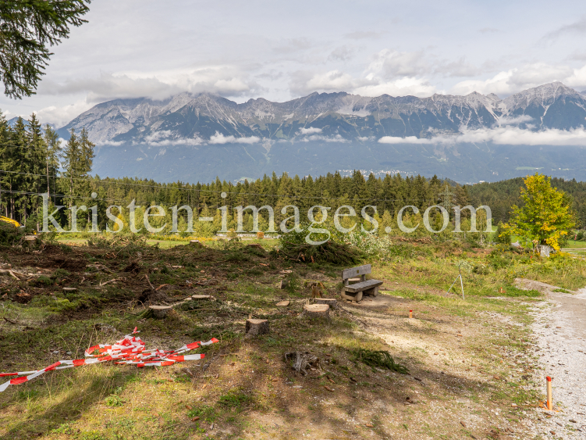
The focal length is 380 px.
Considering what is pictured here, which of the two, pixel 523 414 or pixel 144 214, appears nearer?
pixel 523 414

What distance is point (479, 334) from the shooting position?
9537mm

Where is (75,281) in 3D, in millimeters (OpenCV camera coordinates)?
(-6405, 1816, 10719)

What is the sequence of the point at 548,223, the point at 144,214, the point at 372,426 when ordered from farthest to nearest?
the point at 144,214
the point at 548,223
the point at 372,426

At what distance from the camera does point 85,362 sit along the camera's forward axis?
515cm

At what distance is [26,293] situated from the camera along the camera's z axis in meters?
8.76

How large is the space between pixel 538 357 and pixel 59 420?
8.50 meters

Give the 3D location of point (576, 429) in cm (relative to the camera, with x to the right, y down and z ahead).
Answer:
(369, 274, 525)

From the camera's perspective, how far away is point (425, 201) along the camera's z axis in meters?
76.3

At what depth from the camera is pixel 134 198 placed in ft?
231

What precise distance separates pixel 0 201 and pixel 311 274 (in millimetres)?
43715

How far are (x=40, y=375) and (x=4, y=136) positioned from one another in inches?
2345

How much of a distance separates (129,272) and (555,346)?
39.7 ft

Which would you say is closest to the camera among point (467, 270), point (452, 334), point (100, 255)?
point (452, 334)

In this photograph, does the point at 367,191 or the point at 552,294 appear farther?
the point at 367,191

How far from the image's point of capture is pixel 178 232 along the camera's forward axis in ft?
142

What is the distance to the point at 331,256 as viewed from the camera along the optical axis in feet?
64.3

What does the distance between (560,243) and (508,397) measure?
30.9 meters

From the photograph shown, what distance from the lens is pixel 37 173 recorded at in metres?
55.1

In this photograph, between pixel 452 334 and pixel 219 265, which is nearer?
pixel 452 334

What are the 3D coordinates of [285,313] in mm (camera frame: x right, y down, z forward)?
(-203, 2247, 9102)

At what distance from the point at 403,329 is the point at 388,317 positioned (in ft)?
3.64

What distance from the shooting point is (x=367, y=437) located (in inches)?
170
